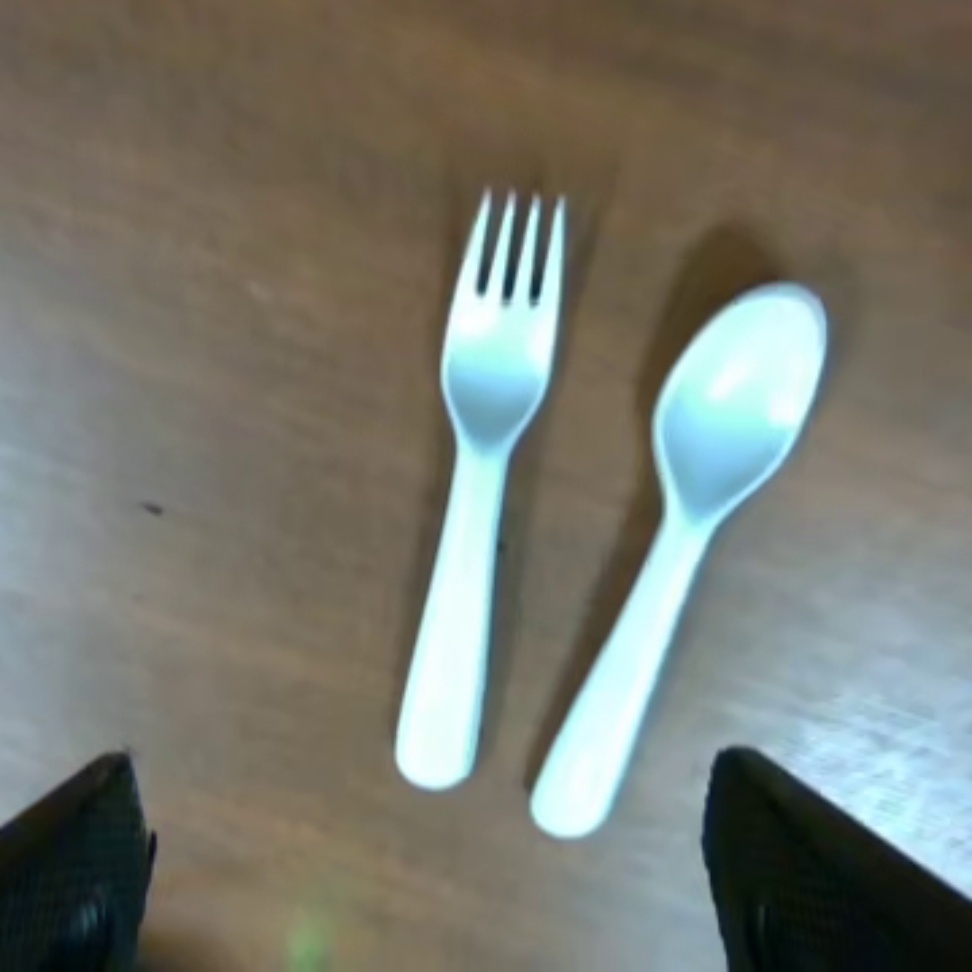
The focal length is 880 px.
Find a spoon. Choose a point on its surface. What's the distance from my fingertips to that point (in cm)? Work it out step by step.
Where the fingertips would meet: pixel (427, 797), depth ≈ 9.5 cm
Spoon: pixel (746, 373), depth ≈ 20.1 cm
Forward = object depth - fingertip depth = 20.1 - 9.5 = 10.6 cm
Right of the fingertips ≈ 7.2 cm
Down from the fingertips ≈ -6.0 cm
Distance = sqrt(forward^2 + right^2 + down^2) = sqrt(10.6^2 + 7.2^2 + (-6.0)^2) = 14.1 cm
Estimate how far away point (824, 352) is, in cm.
20.0
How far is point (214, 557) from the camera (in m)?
0.237
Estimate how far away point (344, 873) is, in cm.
27.1
